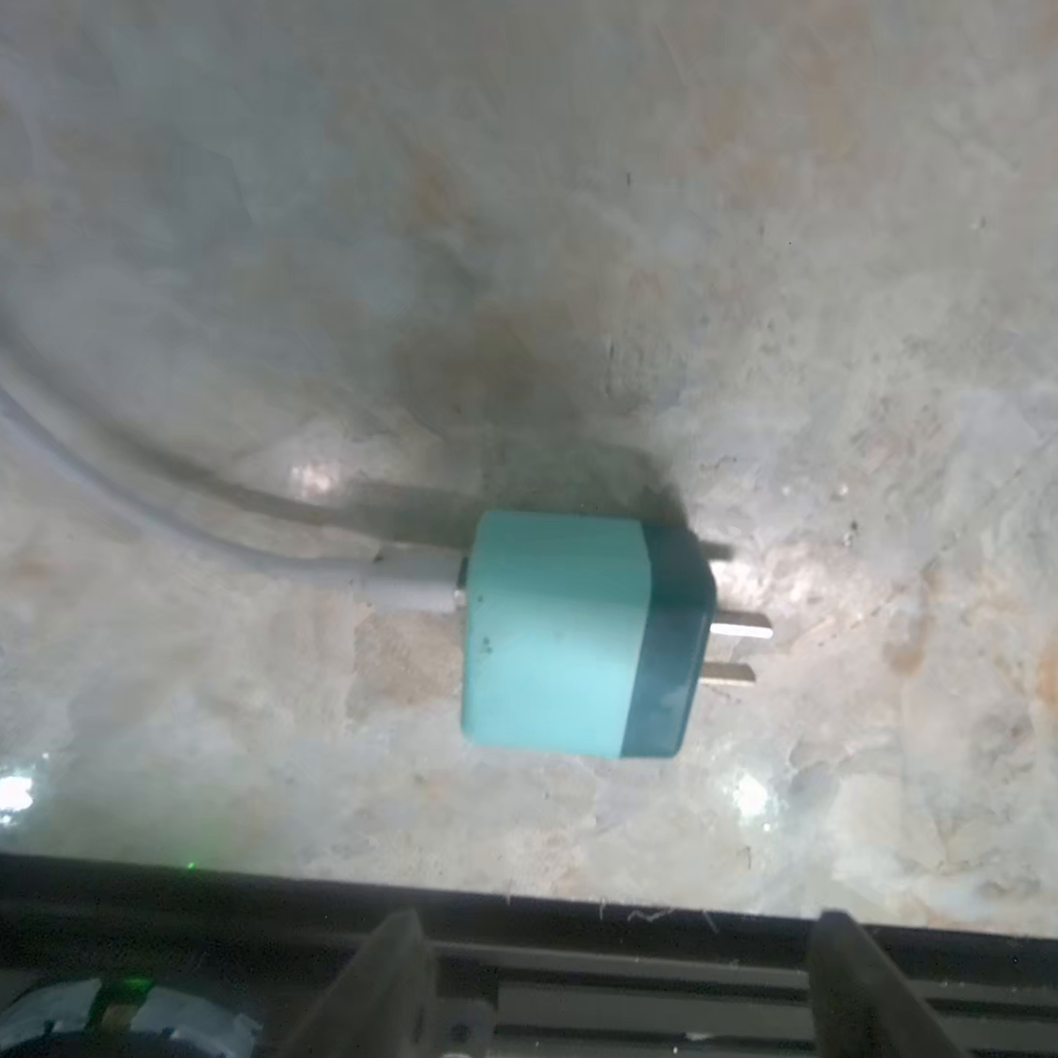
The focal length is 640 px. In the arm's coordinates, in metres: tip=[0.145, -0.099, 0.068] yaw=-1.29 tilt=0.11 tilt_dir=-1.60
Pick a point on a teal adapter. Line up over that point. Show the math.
Teal adapter: at (573, 634)
Where the gripper would land: (594, 731)
Offset right in the picture ≈ -0.004 m
Offset up in the picture ≈ 0.023 m
Picture right, in the arm's axes = (cos(yaw), sin(yaw)) = (cos(-1.29), sin(-1.29)) = (0.277, -0.961)
Picture up, in the arm's axes = (-sin(yaw), cos(yaw)) = (0.961, 0.277)
Move = offset right · picture right + offset up · picture up = -0.004 · (0.277, -0.961) + 0.023 · (0.961, 0.277) = (0.021, 0.010) m
New position = tip + move = (0.145, -0.099) + (0.021, 0.010) = (0.166, -0.089) m
Length of the move = √(0.021² + 0.010²) = 0.023 m
Lined up to begin with (within 0.02 m)? 0.023 ≥ 0.02, so no
